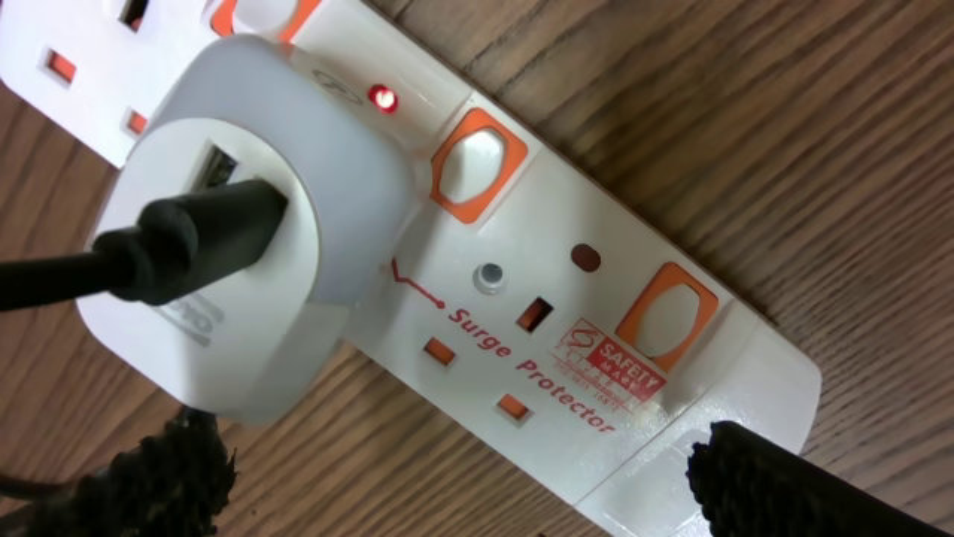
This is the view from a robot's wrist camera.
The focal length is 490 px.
[request] Left/right offset of the white adapter at <266, 311> with respect to the end effector, in millimeters?
[reply] 33mm to the left
[request] Is the socket at <598, 328> less than 60mm away from the gripper tips or not?
[reply] yes
[request] My fingers vs the small red light at <385, 99>: how far apart, left to right, in millimeters?
[reply] 18mm to the left
[request] How far forward until the jaws are level with the small red light at <385, 99>, in millimeters?
[reply] 33mm
[request] Estimate depth: the white adapter at <266, 311>. Use millimeters.
[reply] 78mm
[request] The small red light at <385, 99>: how far above or below the gripper axis, as the wrist camera sees it, in millimeters?
[reply] 61mm up
